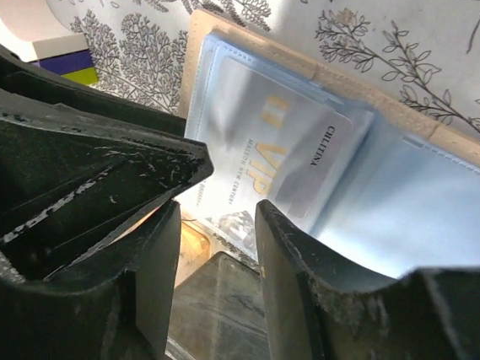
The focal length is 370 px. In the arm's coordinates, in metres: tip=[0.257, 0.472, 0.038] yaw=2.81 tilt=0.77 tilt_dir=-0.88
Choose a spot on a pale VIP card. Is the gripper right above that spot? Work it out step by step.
Pale VIP card: at (280, 153)
Where the gripper would land: (246, 186)
Offset right in the image ≈ 0.014 m
Offset up in the image ≈ 0.020 m
Image right, in the arm's axes = (cos(yaw), sin(yaw)) = (cos(2.81), sin(2.81)) = (-0.946, 0.326)
Image up, in the arm's axes = (-sin(yaw), cos(yaw)) = (-0.326, -0.946)
Move = offset right · image right + offset up · image up = 0.014 · (-0.946, 0.326) + 0.020 · (-0.326, -0.946) = (-0.020, -0.014) m
New position = tip + move = (0.257, 0.472) + (-0.020, -0.014) = (0.237, 0.458) m
Distance to move = √((-0.020)² + (-0.014)²) = 0.024 m
Lined up (within 0.02 m)? 0.024 ≥ 0.02, so no
